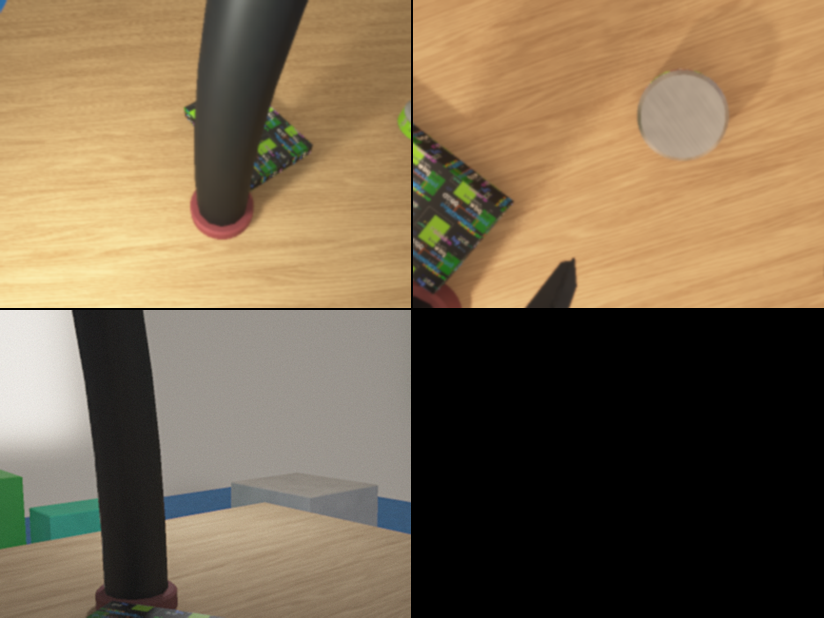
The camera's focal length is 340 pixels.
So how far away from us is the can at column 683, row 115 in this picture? 305 mm
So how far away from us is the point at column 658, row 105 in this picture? 305 mm
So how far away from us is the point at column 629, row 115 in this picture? 348 mm
